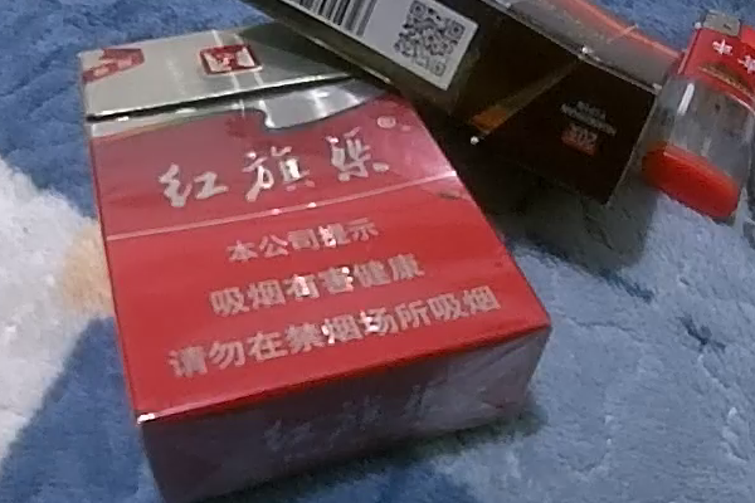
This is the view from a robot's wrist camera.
Would a person carrying the red cigarette pack over to the red lighter have to move it toward the right or the left side of the photo?
right
Taking the dark brown box seen at (x=429, y=42) as the fixed target, in which direction, right or left, must the red lighter travel within the frame?
left
Would the gripper, opening to 4.1 centimetres, be wide enough for the red cigarette pack?
No.
Which way, closer to the camera or farther from it, must the red cigarette pack be carried to arrive at the red lighter?
farther
Relative to the photo, should the red cigarette pack be pushed down or up so it arrives at the dark brown box seen at (x=429, y=42)?
up
